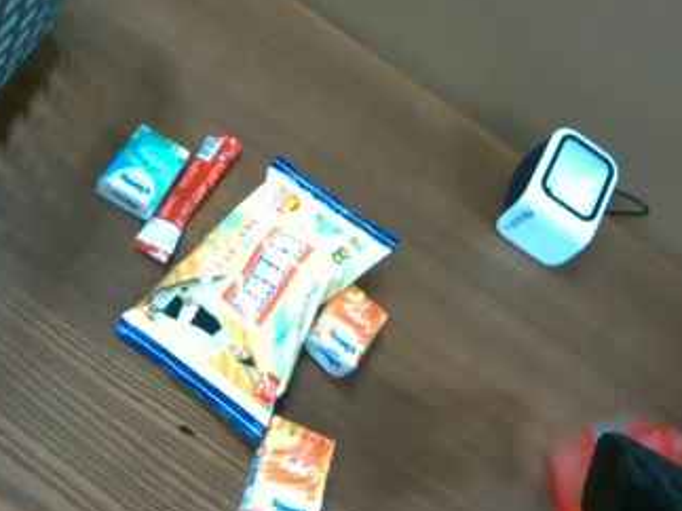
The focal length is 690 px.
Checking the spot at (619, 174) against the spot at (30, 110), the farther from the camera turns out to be the spot at (619, 174).
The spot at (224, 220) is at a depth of 58.9 cm.
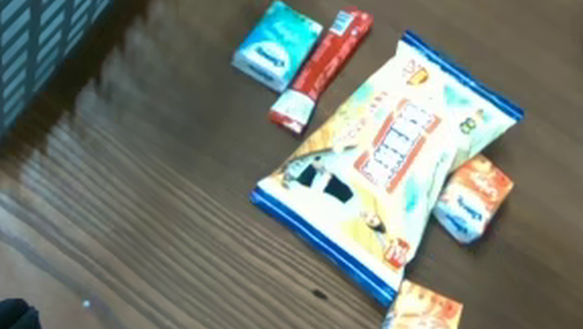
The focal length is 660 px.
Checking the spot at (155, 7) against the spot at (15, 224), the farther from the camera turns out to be the spot at (155, 7).
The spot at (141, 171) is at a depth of 52.8 cm.
